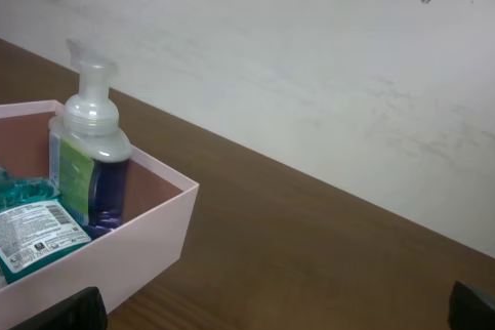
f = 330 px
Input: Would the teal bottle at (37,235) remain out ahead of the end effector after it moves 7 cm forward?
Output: yes
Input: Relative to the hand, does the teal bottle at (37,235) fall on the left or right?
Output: left
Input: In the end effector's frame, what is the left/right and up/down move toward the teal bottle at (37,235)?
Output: 17.8 cm to the left and 7.2 cm down
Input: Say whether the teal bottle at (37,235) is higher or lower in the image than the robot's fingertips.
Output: higher
